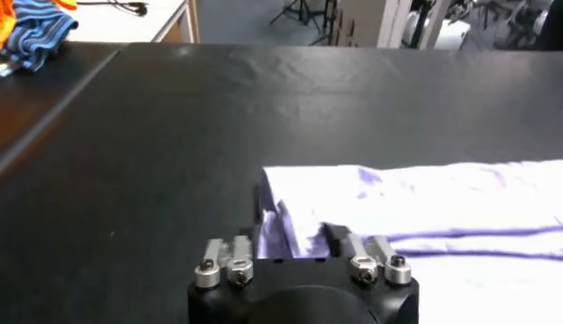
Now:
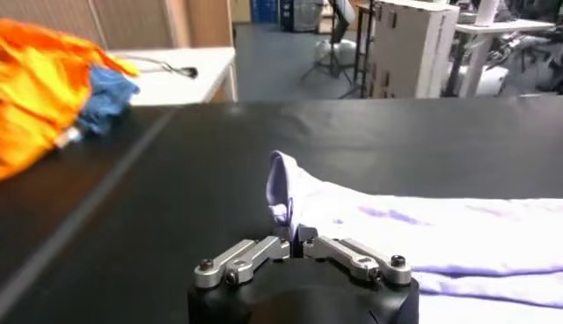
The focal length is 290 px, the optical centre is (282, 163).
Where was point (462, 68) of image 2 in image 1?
[426, 20]
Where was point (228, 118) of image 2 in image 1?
[176, 59]
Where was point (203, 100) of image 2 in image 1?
[153, 40]
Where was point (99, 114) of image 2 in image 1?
[30, 49]
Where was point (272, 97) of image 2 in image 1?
[237, 42]
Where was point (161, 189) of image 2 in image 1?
[102, 128]
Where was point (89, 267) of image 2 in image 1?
[26, 199]
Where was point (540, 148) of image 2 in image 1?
[463, 98]
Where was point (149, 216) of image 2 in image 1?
[89, 153]
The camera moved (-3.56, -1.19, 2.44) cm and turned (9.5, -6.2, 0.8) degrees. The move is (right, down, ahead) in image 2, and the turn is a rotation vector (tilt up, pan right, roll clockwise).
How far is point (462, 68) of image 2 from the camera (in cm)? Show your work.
Match in image 1: (426, 20)
Lens distortion: small
Without the rotation = (426, 20) rotated by (-9.5, 6.2, -0.8) degrees = (454, 67)
Parallax in x = 454 - 462 = -8 px, too small to triangulate
Estimated depth ≈ 249.9 cm
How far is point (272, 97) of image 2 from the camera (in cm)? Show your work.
Match in image 1: (237, 42)
Lens distortion: small
Without the rotation = (237, 42) rotated by (-9.5, 6.2, -0.8) degrees = (269, 97)
Parallax in x = 269 - 272 = -3 px, too small to triangulate
Estimated depth ≈ 299.0 cm
